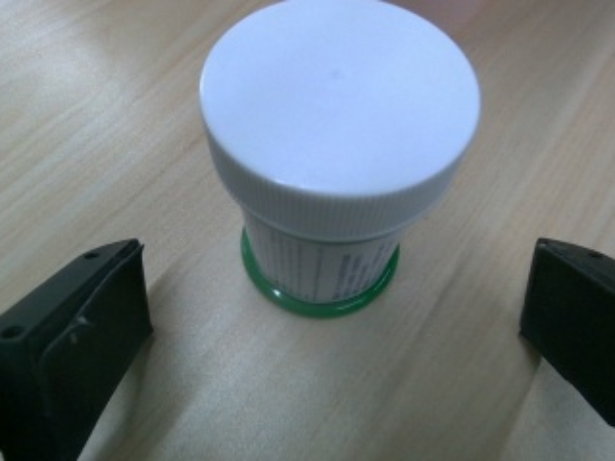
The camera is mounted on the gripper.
- If I drew a straight line from the point at <375, 244> to the jar @ <339, 145>, how long would it be? In centimeters, please. Answer in a sentence.
- The distance is about 2.0 cm.
- Which one is more distant from the lens: the point at <512, 396> or the point at <95, 179>? Answer in a sentence.
- The point at <95, 179> is more distant.
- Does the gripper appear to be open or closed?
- Open
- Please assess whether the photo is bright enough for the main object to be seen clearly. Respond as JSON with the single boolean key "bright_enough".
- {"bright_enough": true}
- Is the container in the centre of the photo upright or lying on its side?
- Upright
- What's the distance from my viewpoint to the point at <148, 54>? In centimeters, please. Tell me briefly.
- Somewhere near 14.0 cm.
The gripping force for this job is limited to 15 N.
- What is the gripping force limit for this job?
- 15 N
- Tell me the distance from the camera to the jar @ <339, 145>. In centimeters, please. Tell me briefly.
- 5.6 cm.
